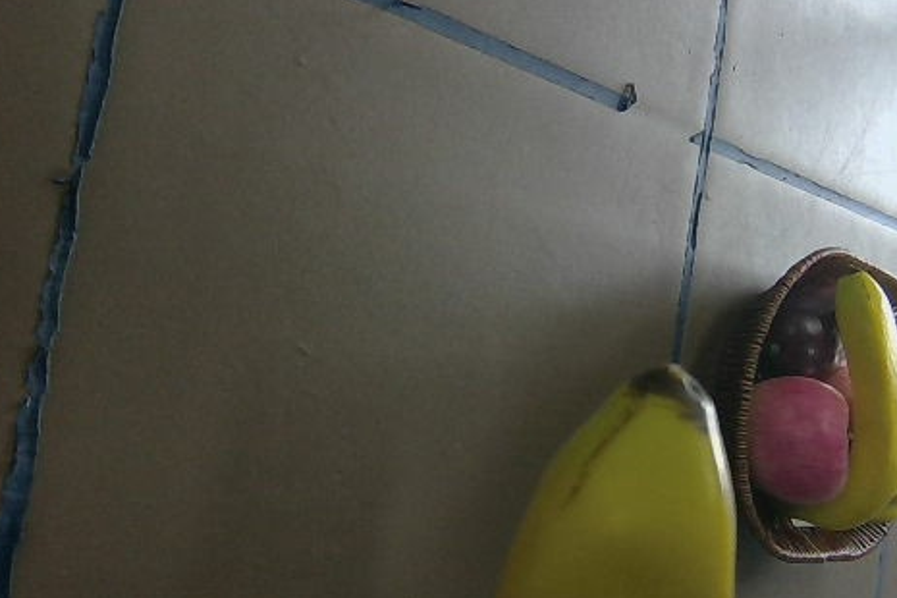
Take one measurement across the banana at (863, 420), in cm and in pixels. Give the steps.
Actual size ≈ 15.1 cm
Opposite edges: (841, 529), (888, 301)
Apparent size = √((888 − 841)² + (529 − 301)²) = 233 px
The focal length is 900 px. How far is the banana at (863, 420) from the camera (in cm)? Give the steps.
Depth = focal length × actual size ÷ apparent size = 900 × 15.1 ÷ 233 = 58.3 cm
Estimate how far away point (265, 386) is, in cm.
37.1
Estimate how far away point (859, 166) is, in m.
0.76
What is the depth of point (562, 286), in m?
0.50
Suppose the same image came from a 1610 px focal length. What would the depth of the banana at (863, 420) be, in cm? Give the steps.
Depth = focal length × actual size ÷ apparent size = 1610 × 15.1 ÷ 233 = 104.3 cm
